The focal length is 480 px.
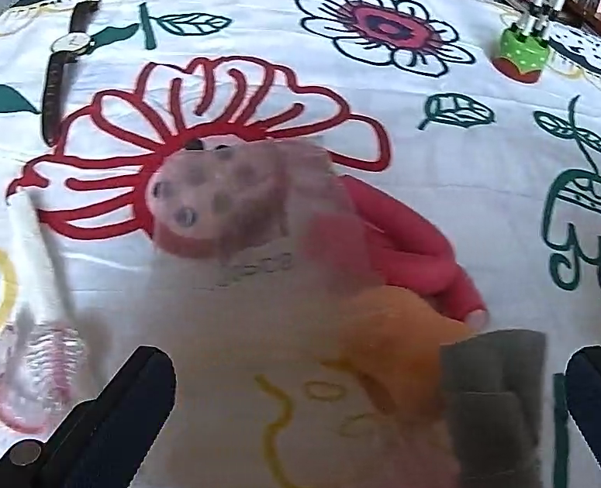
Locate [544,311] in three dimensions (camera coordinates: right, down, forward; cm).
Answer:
(11.2, 3.3, 20.1)

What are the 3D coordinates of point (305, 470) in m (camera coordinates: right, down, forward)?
(-0.001, 0.076, 0.149)

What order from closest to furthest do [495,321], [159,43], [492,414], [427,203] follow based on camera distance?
[492,414] → [495,321] → [427,203] → [159,43]

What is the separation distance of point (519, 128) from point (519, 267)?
0.127 metres

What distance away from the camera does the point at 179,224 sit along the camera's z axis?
0.208 meters

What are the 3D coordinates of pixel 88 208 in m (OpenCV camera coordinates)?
(-0.099, -0.015, 0.208)

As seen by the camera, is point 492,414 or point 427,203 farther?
point 427,203

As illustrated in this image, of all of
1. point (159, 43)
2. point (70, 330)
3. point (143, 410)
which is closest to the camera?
point (143, 410)

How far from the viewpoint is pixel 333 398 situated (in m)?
0.167

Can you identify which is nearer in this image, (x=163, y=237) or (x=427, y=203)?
(x=163, y=237)

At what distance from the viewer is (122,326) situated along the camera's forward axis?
0.174m

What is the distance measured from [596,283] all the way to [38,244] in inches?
10.69

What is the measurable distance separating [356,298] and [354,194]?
0.062 m

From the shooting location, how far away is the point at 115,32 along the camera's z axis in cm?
31.1

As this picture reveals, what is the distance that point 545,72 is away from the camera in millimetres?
369

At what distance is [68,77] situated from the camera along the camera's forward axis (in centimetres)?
26.8

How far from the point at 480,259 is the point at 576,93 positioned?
24.7 centimetres

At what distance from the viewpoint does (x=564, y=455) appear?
6.14 inches

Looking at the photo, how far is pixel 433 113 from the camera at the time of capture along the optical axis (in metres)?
0.288

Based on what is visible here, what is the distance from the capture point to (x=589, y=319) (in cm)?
20.0

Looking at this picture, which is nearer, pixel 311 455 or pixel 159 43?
pixel 311 455

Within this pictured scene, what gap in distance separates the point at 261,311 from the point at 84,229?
0.293 ft
